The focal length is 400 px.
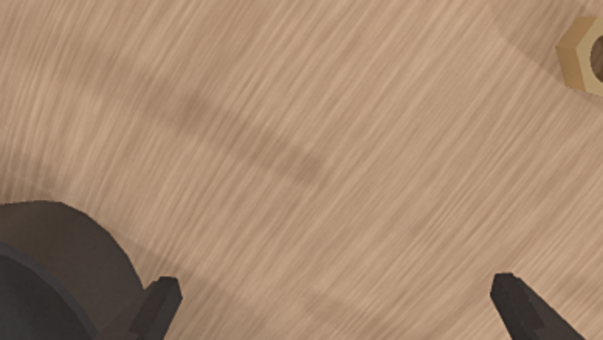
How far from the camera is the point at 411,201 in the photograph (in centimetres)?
13.4

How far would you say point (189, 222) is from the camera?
0.467ft

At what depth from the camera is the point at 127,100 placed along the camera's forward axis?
0.130 meters

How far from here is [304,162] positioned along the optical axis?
13.2 cm

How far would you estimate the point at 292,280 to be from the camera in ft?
0.482

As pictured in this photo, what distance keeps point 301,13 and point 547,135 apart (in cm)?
9.5

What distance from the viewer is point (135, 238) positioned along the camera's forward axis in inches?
5.76

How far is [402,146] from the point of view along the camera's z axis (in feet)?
0.421

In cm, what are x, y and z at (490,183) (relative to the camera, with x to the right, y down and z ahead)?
(6.7, 0.5, 13.0)

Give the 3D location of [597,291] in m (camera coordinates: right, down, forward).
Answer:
(0.135, 0.056, 0.142)

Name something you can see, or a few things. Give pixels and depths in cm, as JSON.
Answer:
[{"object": "tray", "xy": [0, 315], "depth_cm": 16.7}]

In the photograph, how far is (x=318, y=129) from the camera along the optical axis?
129 millimetres
